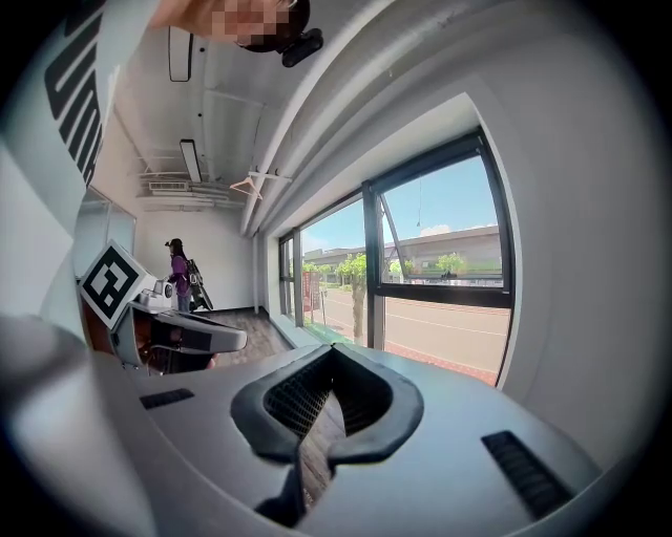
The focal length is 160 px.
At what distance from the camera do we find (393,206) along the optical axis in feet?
3.834

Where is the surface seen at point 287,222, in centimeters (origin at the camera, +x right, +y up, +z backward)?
(-69.2, 65.6, -226.1)

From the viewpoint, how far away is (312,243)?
89.34 inches

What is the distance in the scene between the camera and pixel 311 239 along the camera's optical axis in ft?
7.487

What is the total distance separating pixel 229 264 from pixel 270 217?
1.789 meters

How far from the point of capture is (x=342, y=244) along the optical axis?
169.0 cm

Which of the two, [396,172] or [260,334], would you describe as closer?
[396,172]

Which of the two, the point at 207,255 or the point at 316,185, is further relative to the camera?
the point at 207,255

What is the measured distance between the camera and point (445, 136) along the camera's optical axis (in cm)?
65.1

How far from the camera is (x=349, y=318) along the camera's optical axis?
5.392 ft

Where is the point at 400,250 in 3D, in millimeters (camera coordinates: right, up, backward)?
(504, 127, -1143)

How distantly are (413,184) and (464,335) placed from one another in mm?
1071

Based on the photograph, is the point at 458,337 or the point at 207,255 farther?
the point at 207,255

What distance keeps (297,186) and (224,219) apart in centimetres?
281.7

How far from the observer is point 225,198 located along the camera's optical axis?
10.090 feet

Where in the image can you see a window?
(441, 262)

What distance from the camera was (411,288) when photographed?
97.6 cm

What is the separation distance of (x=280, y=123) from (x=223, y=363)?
242.7 centimetres
